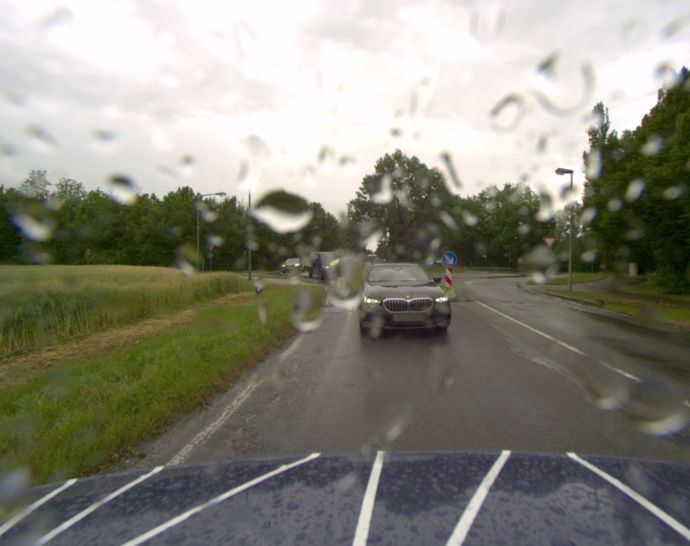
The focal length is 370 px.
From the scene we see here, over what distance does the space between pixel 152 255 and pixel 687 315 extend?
5791 cm

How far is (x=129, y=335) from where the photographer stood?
29.5ft

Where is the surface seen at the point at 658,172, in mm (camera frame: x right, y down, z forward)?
(12276, -3917, 13161)

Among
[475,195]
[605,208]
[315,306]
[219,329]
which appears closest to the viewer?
[219,329]

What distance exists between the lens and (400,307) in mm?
7246

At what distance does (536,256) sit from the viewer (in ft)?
186

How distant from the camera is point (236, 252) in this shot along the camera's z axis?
55188 millimetres

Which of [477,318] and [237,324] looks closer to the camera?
[237,324]

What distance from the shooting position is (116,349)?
769 centimetres

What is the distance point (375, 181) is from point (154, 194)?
40548 millimetres

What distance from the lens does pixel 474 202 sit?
2317 inches

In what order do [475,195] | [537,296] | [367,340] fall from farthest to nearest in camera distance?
[475,195] → [537,296] → [367,340]

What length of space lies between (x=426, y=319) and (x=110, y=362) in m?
5.70

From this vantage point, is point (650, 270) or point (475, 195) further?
point (475, 195)

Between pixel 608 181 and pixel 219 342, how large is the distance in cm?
1921

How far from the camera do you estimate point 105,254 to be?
55.6m

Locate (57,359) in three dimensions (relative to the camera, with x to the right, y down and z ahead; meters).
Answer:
(-5.03, 1.52, 7.18)

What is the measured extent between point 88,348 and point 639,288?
85.1 feet

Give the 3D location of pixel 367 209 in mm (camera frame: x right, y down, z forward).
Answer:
(2404, -6241, 36007)

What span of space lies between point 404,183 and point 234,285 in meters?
23.2

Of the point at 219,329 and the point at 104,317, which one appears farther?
the point at 104,317

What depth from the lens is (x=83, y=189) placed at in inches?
2494

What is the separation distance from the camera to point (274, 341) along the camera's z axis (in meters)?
7.06
